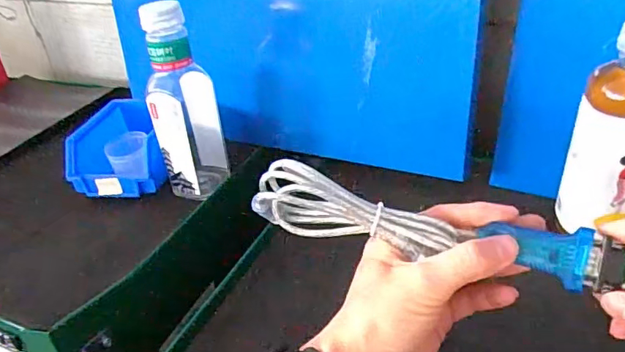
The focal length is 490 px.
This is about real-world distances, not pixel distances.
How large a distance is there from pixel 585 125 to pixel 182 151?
367 millimetres

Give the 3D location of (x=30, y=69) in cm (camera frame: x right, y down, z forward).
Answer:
(-56.0, -21.1, 95.3)

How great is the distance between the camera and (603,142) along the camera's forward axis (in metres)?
0.400

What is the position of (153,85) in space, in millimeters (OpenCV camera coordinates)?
(-162, -91, 495)

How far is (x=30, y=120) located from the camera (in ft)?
2.518

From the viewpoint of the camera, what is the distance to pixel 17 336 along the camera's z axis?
0.402m

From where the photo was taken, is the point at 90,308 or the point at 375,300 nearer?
the point at 375,300

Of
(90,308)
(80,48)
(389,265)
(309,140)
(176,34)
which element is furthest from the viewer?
(80,48)

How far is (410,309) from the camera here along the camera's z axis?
0.885 ft

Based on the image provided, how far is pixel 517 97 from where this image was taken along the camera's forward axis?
1.622 ft

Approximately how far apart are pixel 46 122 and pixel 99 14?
0.270m

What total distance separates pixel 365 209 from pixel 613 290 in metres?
0.139

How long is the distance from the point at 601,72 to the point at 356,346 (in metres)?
0.294

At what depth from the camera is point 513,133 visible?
0.503m

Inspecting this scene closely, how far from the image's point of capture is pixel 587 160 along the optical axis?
41.7cm

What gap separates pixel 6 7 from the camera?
89.8 cm

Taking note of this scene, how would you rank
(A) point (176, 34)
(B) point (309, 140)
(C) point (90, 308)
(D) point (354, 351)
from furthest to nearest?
(B) point (309, 140) > (A) point (176, 34) > (C) point (90, 308) > (D) point (354, 351)

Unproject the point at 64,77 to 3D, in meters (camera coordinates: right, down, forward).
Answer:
(-0.523, -0.208, 1.018)

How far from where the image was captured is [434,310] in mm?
272

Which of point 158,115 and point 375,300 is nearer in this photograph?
point 375,300

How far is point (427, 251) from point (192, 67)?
33.7 cm

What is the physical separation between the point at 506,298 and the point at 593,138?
0.181 metres

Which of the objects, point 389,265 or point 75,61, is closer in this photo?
point 389,265
